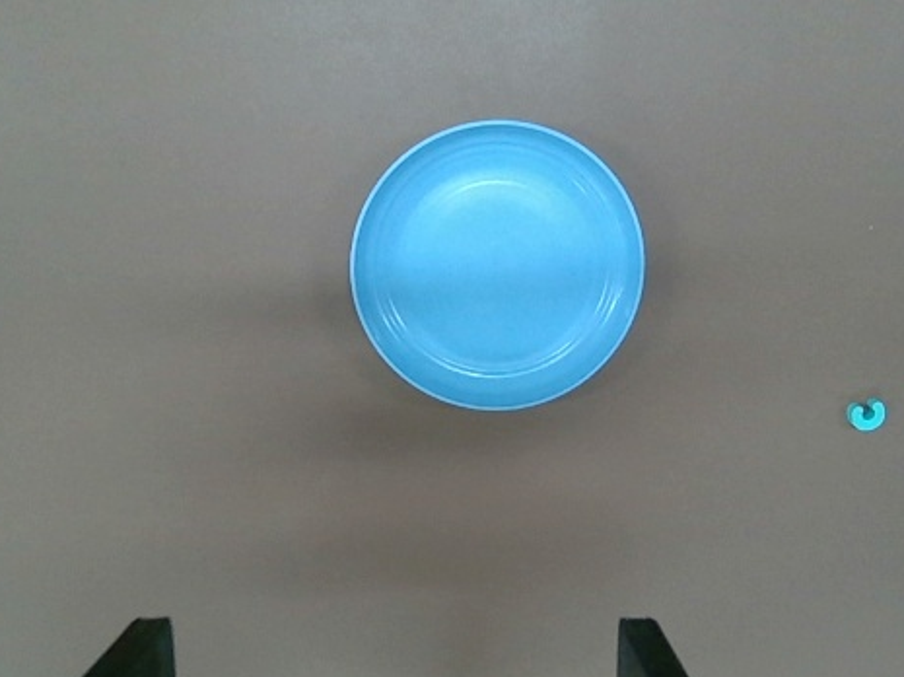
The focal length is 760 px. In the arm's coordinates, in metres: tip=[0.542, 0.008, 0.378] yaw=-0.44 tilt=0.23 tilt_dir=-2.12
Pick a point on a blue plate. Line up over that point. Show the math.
Blue plate: at (498, 263)
Going straight down, the gripper lands at: (441, 271)
Error right in the picture ≈ 0.039 m
Error up in the picture ≈ 0.005 m
Picture right, in the arm's axes = (cos(yaw), sin(yaw)) = (cos(-0.44), sin(-0.44)) = (0.905, -0.426)
Picture up, in the arm's axes = (-sin(yaw), cos(yaw)) = (0.426, 0.905)
Move = error right * picture right + error up * picture up = 0.039 * (0.905, -0.426) + 0.005 * (0.426, 0.905) = (0.037, -0.012) m
Goal = tip + move = (0.542, 0.008) + (0.037, -0.012) = (0.579, -0.004) m
Length of the move = sqrt(0.037^2 + (-0.012)^2) = 0.039 m
Lined up before the move (within 0.02 m)? 0.039 >= 0.02, so no
